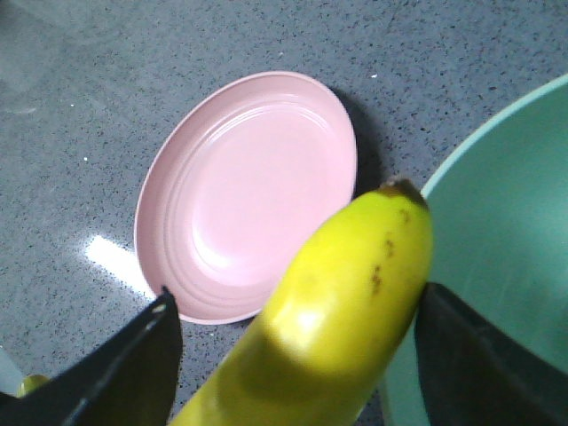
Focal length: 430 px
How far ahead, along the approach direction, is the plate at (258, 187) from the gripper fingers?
roughly 22.6 centimetres

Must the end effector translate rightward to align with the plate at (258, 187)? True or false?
false

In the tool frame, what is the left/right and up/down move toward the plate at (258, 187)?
2.0 centimetres left and 3.7 centimetres down

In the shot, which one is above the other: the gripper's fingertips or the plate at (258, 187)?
the plate at (258, 187)

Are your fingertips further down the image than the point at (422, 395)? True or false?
false

